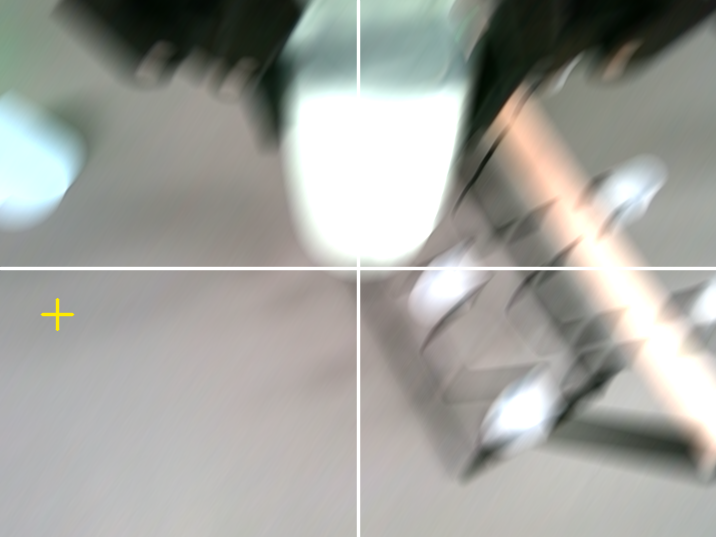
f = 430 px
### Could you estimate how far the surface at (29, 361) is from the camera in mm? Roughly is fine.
333 millimeters.

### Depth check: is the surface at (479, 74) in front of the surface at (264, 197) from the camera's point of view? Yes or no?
Yes.

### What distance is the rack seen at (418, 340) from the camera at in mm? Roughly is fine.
337 millimeters.

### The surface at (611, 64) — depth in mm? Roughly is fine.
108 millimeters.

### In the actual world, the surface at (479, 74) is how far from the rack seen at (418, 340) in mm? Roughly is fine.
232 millimeters.

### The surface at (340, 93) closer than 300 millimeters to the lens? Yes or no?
Yes.

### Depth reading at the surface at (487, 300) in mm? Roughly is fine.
345 millimeters.

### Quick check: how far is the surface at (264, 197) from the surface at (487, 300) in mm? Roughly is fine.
203 millimeters.

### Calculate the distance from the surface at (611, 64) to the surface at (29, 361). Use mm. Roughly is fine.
408 millimeters.

